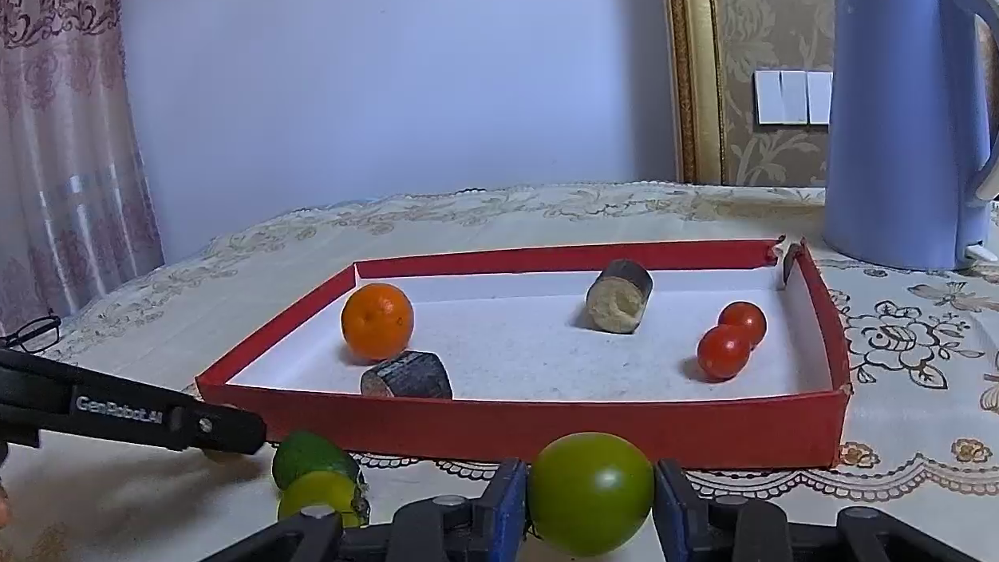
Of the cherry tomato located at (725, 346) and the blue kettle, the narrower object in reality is the cherry tomato.
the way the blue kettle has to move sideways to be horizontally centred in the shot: left.
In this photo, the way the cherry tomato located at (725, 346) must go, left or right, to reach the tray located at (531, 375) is left.
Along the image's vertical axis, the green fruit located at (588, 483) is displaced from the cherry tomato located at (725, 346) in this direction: down.
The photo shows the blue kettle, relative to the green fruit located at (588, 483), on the right.
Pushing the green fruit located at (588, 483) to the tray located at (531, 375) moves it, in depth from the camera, farther
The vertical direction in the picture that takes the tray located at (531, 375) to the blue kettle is up.
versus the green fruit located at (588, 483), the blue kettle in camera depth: farther
